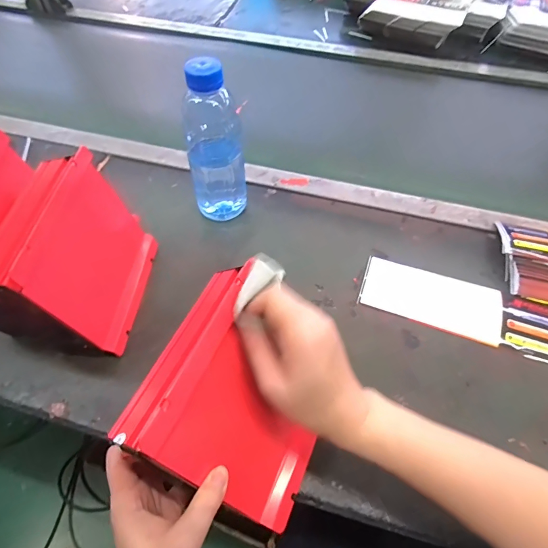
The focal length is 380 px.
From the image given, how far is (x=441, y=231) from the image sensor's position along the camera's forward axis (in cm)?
54.1

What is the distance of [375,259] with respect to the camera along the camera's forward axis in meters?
0.52

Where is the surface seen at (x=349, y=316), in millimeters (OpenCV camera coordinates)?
(94, 53, 474)

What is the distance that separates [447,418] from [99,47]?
973 mm

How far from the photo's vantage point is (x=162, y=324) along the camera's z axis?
0.48m

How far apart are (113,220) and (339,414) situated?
1.097 ft

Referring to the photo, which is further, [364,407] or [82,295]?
[82,295]

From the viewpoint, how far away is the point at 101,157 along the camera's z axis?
622 mm

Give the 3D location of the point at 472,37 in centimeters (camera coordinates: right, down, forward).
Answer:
(43.4, -51.8, 83.0)

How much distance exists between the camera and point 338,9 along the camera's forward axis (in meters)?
0.93

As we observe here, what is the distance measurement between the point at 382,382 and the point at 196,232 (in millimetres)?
322

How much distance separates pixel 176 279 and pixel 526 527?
0.43m

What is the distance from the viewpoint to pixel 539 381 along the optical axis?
1.401ft

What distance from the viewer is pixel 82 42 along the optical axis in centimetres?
85.3

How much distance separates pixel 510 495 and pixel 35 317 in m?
0.42

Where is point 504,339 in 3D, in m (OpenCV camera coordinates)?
(0.274, 0.078, 0.451)

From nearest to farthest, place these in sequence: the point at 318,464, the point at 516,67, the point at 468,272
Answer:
the point at 318,464 → the point at 468,272 → the point at 516,67

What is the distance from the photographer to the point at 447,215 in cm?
56.1

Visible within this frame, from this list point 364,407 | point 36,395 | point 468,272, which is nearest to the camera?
point 364,407

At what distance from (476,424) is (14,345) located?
530 millimetres

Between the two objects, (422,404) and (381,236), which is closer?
(422,404)

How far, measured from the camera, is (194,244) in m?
0.54
